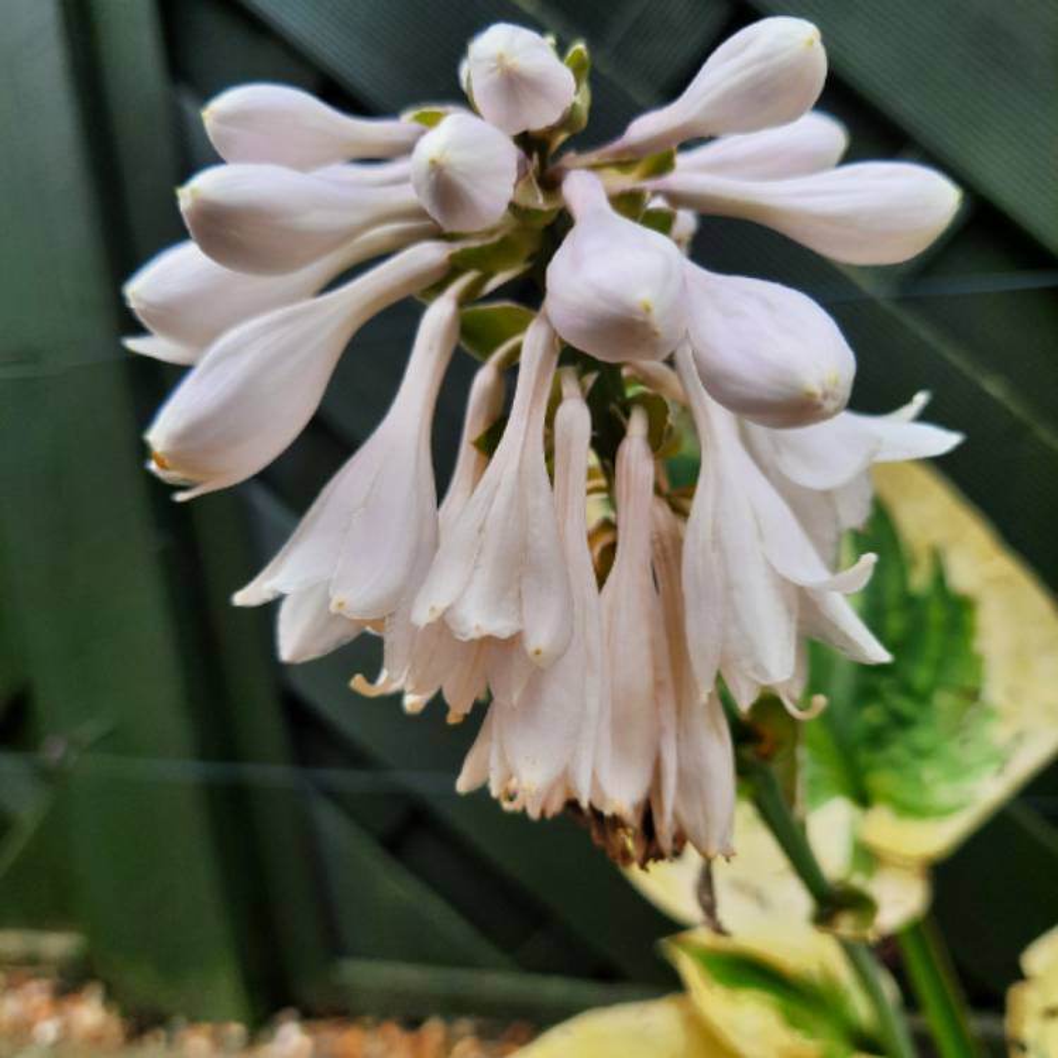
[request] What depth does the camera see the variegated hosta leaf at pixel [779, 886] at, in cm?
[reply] 28.5 centimeters
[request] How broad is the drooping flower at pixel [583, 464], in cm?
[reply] 10.7 centimeters
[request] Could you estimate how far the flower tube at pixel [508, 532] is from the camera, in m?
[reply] 0.182 meters
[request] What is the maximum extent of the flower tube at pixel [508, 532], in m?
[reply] 0.042 meters
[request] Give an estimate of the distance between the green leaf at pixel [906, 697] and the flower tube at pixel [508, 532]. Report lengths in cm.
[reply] 11.5 centimeters
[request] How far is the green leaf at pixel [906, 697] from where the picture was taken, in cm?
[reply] 26.6 centimeters
